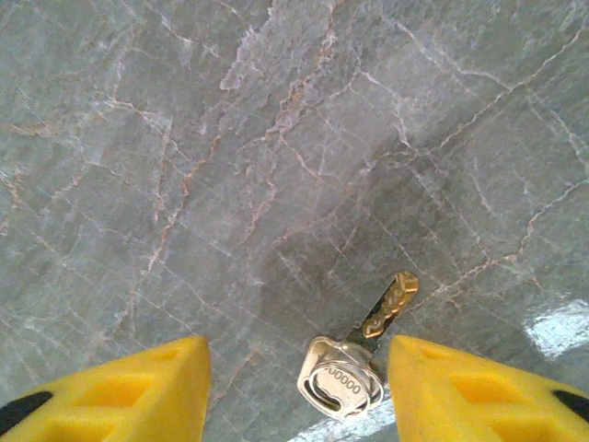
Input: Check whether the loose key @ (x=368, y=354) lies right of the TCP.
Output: yep
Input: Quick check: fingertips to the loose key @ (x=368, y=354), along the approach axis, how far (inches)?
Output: 0.5
